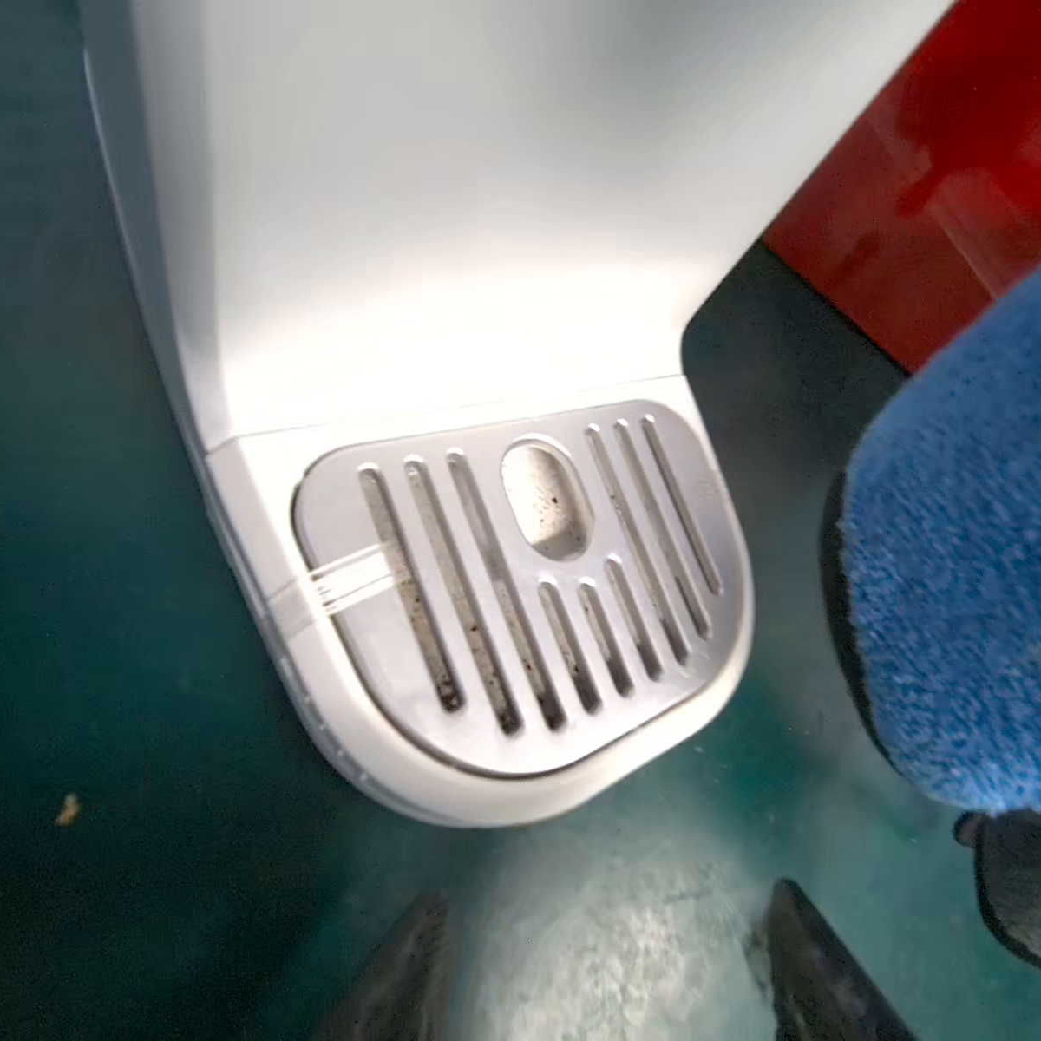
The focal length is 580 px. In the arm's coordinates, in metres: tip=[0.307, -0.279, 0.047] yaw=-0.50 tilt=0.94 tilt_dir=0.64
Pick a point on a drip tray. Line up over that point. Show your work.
Drip tray: pixel (526, 561)
Where the gripper would land: (527, 841)
Error right in the picture ~ -0.010 m
Error up in the picture ~ 0.050 m
Picture right, in the arm's axes = (cos(yaw), sin(yaw)) = (cos(-0.50), sin(-0.50)) = (0.878, -0.479)
Picture up, in the arm's axes = (-sin(yaw), cos(yaw)) = (0.479, 0.878)
Move = error right * picture right + error up * picture up = -0.010 * (0.878, -0.479) + 0.050 * (0.479, 0.878) = (0.015, 0.049) m
Goal = tip + move = (0.307, -0.279) + (0.015, 0.049) = (0.322, -0.230) m
Distance to move = sqrt(0.015**2 + 0.049**2) = 0.051 m
Already lined up (within 0.02 m)? 0.051 >= 0.02, so no
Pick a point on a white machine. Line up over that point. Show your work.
White machine: pixel (445, 204)
Where the gripper would land: (527, 841)
Error right in the picture ~ -0.041 m
Error up in the picture ~ 0.088 m
Picture right, in the arm's axes = (cos(yaw), sin(yaw)) = (cos(-0.50), sin(-0.50)) = (0.878, -0.479)
Picture up, in the arm's axes = (-sin(yaw), cos(yaw)) = (0.479, 0.878)
Move = error right * picture right + error up * picture up = -0.041 * (0.878, -0.479) + 0.088 * (0.479, 0.878) = (0.006, 0.097) m
Goal = tip + move = (0.307, -0.279) + (0.006, 0.097) = (0.313, -0.182) m
Distance to move = sqrt(0.006**2 + 0.097**2) = 0.097 m
Already lined up (within 0.02 m)? 0.097 >= 0.02, so no
